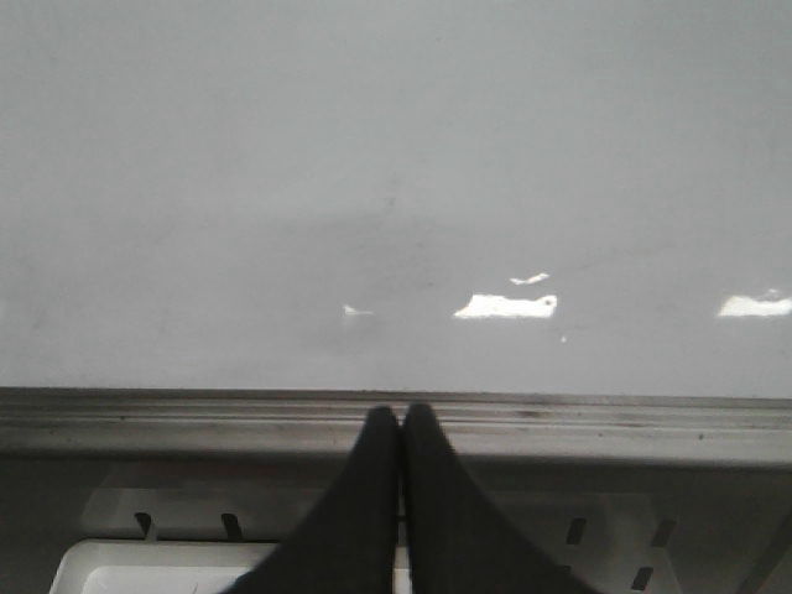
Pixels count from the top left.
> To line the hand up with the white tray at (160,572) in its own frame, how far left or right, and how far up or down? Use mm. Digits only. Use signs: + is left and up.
114, -162
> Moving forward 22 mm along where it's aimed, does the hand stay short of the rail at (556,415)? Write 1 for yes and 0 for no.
1
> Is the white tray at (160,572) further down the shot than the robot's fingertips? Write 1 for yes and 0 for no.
1
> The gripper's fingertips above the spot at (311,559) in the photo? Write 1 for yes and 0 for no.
1
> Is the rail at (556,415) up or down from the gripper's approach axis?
down
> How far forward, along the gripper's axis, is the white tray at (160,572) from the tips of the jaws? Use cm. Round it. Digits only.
13
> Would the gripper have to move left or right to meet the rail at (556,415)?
right
